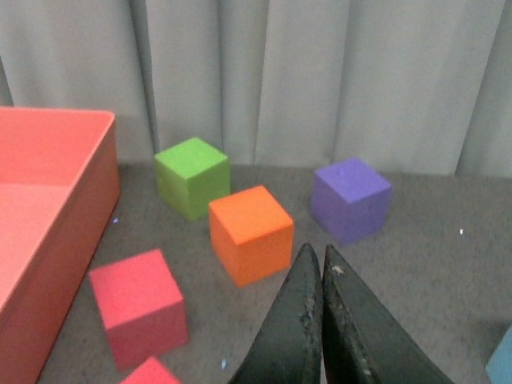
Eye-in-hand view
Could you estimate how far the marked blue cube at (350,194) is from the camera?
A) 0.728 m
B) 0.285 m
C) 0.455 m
C
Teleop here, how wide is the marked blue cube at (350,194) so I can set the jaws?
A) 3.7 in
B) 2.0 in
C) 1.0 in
A
